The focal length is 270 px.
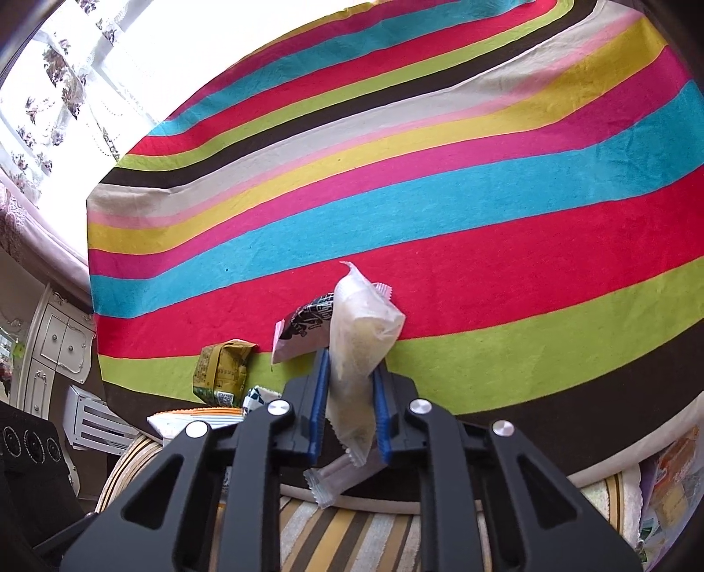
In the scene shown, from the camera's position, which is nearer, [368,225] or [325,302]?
[325,302]

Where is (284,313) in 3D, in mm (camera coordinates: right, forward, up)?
(-49, 194, -17)

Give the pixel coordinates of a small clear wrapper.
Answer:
(334,477)

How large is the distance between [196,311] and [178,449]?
222 mm

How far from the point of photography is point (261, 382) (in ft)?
0.56

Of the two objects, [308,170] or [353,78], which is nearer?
[308,170]

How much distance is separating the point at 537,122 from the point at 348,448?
31.0 cm

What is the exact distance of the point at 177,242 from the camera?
0.35 meters

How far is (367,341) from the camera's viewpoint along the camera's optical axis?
0.312 ft

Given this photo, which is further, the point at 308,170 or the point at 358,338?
the point at 308,170

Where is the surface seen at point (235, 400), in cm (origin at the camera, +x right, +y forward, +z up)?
(-7.9, 16.1, -7.5)

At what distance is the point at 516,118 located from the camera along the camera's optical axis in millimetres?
196

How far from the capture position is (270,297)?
20.9cm

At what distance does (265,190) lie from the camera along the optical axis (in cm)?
30.2

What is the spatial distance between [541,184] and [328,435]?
22.6cm

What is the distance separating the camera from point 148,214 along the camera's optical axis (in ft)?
1.20

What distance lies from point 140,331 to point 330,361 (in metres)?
0.34

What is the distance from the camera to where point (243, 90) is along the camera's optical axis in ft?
1.27

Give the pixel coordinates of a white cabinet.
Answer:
[61,343]
